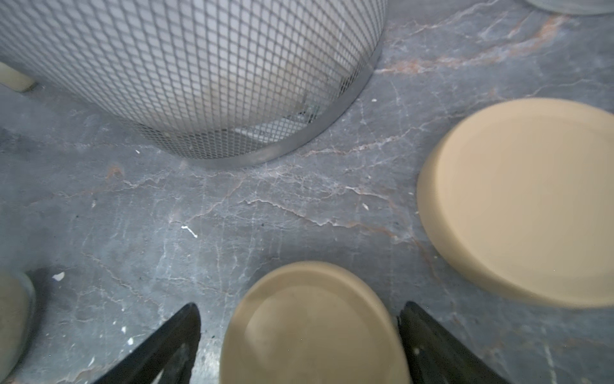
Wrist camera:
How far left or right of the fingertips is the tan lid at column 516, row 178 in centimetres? 9.1 centimetres to the right
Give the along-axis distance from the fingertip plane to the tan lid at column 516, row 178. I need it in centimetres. about 2.2 centimetres
